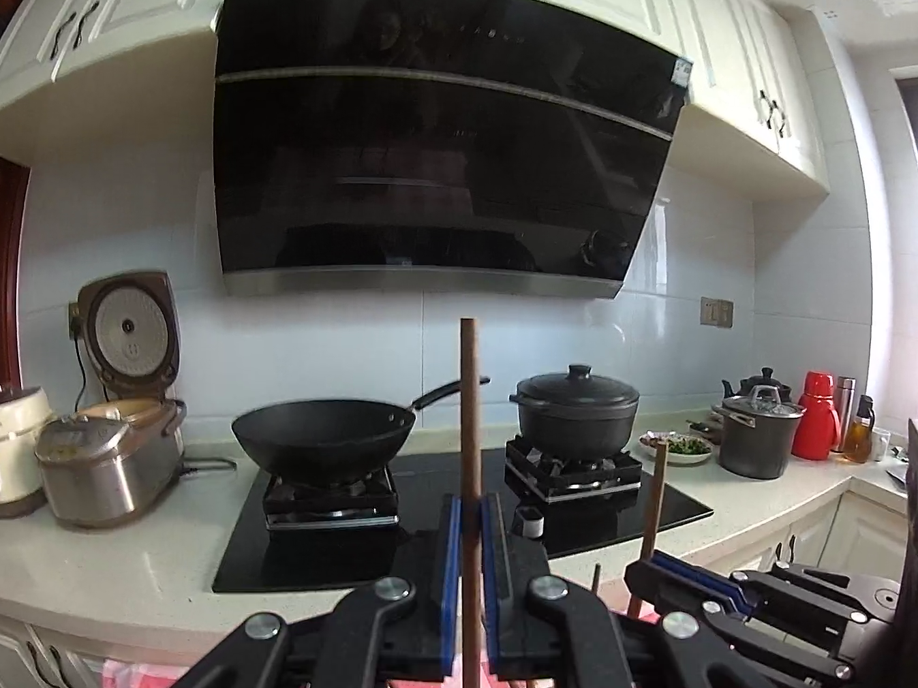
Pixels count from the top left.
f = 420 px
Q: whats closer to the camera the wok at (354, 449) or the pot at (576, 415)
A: Looks like the wok.
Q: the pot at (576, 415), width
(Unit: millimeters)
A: Looks like 227 mm.
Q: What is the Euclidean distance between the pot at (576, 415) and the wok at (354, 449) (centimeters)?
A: 36.5 cm or so.
